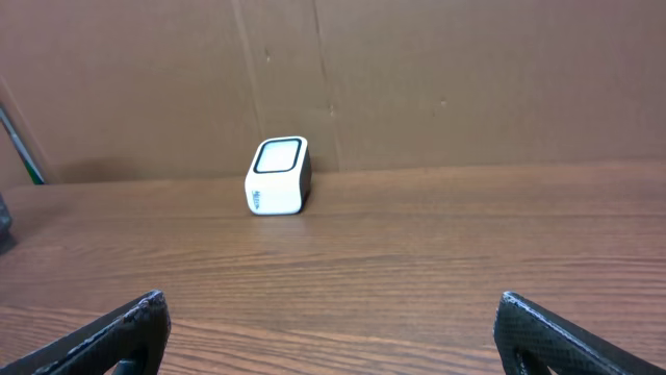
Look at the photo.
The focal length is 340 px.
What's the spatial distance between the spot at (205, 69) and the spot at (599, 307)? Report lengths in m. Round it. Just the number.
0.67
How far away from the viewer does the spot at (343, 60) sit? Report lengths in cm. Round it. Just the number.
57
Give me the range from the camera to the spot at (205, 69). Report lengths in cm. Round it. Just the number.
64
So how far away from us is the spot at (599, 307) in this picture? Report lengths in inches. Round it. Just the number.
12
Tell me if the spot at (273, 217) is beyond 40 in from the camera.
No
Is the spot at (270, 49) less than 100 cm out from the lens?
Yes
